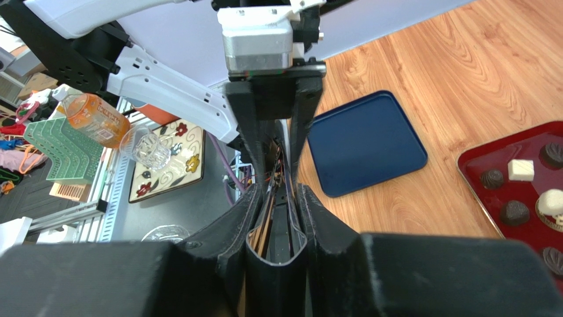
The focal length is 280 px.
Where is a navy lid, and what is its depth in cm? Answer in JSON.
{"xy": [366, 141], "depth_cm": 53.3}
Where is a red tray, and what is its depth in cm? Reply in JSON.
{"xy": [516, 141], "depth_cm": 42.7}
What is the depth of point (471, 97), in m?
0.494
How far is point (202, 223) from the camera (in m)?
0.584
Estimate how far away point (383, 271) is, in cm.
3.5
